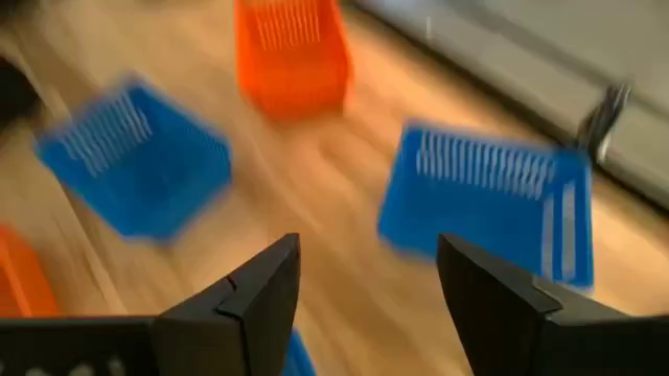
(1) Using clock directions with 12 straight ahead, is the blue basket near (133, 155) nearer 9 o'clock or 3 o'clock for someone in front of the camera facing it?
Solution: 3 o'clock
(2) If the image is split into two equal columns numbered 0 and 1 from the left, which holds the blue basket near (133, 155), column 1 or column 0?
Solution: column 0
